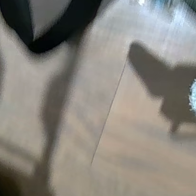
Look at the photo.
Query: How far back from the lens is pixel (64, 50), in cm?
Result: I'd say 31.2 cm.
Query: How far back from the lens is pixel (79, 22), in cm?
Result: I'd say 29.4 cm.
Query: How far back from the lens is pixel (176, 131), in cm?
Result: I'd say 29.7 cm.
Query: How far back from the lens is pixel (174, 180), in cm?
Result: I'd say 31.5 cm.
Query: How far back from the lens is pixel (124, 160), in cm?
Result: I'd say 33.0 cm.
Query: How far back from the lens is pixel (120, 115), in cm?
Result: I'd say 31.3 cm.
